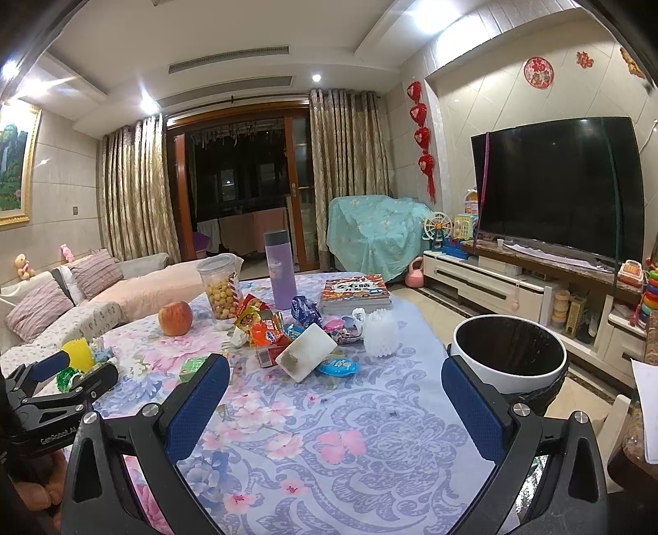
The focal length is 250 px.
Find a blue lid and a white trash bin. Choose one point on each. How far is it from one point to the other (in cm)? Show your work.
Blue lid: pixel (337, 366), depth ≈ 34.8 cm
White trash bin: pixel (510, 350), depth ≈ 37.5 cm
Difference in the image plane ≈ 32.2 cm
Depth difference = 37.5 - 34.8 = 2.7 cm
Total distance = √(difference in the image plane² + depth difference²) = √(32.2² + 2.7²) = 32.3 cm
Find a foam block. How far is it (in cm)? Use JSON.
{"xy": [306, 356], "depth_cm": 34.4}
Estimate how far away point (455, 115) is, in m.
1.624
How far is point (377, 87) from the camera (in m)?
2.315
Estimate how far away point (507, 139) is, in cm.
106.9
